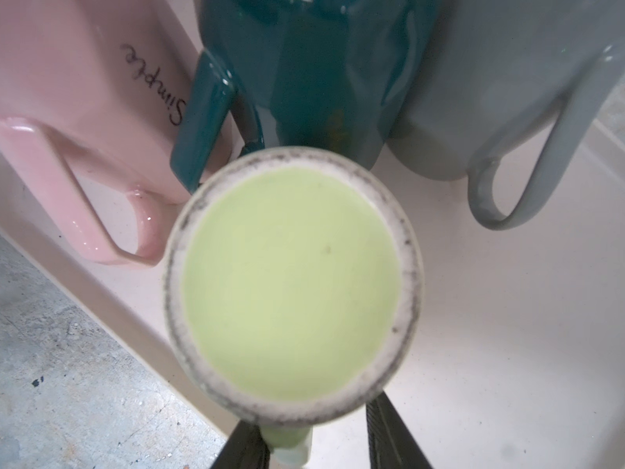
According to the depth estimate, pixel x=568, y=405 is 6.0 inches from the camera.
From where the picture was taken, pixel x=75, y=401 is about 6.1 inches away.
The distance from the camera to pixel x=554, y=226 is 6.4 inches.
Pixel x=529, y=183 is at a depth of 4.3 inches.
